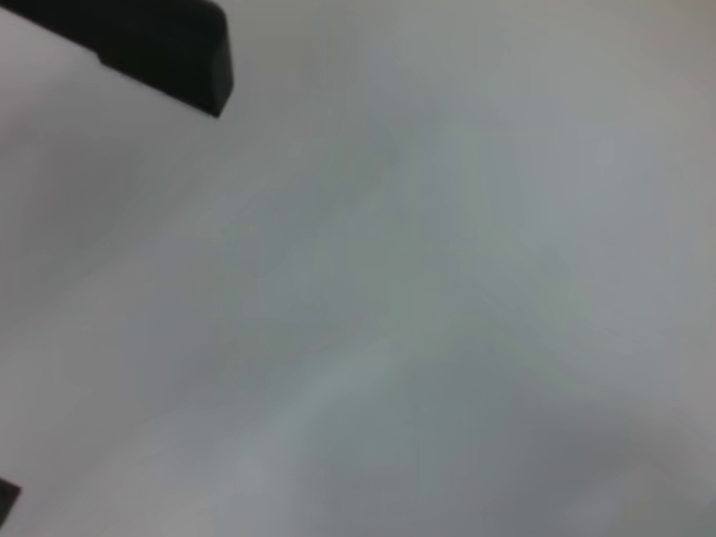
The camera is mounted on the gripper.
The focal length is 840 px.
Tell me the distance from the camera to the surface at (712, 85).
A. 11.3 centimetres
B. 20.8 centimetres
=> B
How far off is the surface at (486, 227) from whoever took this picture?
A. 37.5 centimetres
B. 20.9 centimetres
=> B
Kindly provide the distance between the surface at (486, 227) and the surface at (220, 478).
A. 9.0 centimetres
B. 15.7 centimetres
=> A
Check: the surface at (153, 381) nearer than 9 centimetres to camera?
A. No
B. Yes
=> A
Let me know the depth of the surface at (358, 368).
A. 9.6 centimetres
B. 20.7 centimetres
=> B
What distance is the surface at (100, 309) from the camera at?
A. 21.9 centimetres
B. 39.3 centimetres
C. 6.8 centimetres
D. 12.2 centimetres
=> A
